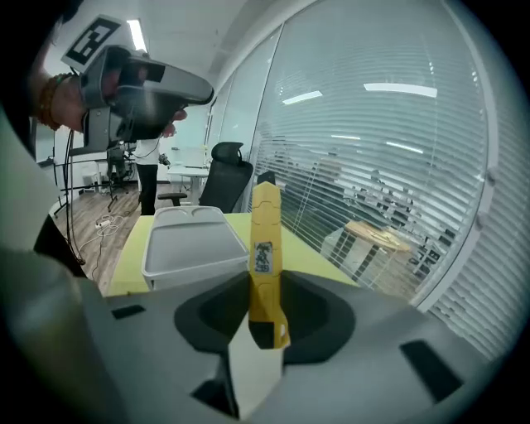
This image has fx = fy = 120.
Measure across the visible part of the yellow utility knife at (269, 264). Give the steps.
True span ≈ 2.9 cm
Endpoints: (249, 266), (282, 264)
Apparent span = √((282 - 249)² + (266 - 264)²) = 33 px
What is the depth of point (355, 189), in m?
0.34
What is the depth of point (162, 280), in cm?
13.9
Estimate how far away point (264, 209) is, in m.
0.12
